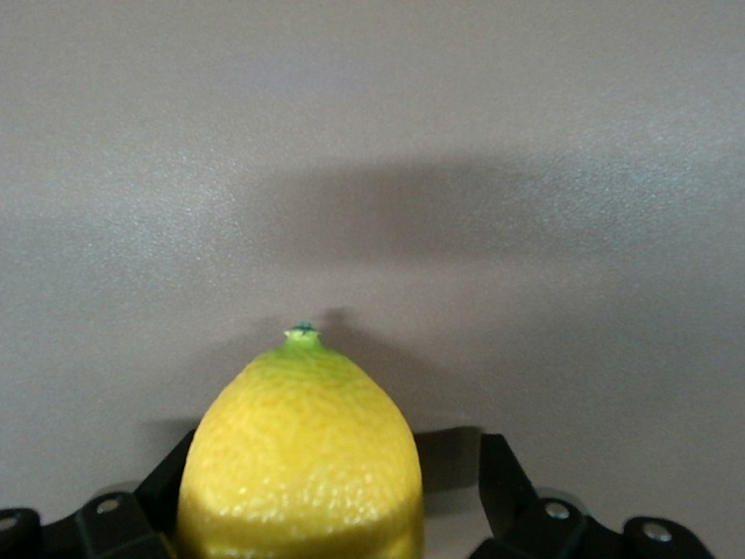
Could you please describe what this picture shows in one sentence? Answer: A yellow lemon with a greenish tip sits between the black jaws of a gripper, in front of a plain grey surface.
What lateral offset do the fingertips have to make up to be aligned with the lemon at (300, 467)? Answer: left: 0.5cm
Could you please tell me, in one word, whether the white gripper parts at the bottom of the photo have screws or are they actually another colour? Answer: Black.
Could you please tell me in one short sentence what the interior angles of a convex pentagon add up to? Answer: They add up to 540 degrees.
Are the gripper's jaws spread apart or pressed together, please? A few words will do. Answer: Spread apart.
Quick one: depth of the lemon at (300, 467)? Answer: 9.4cm
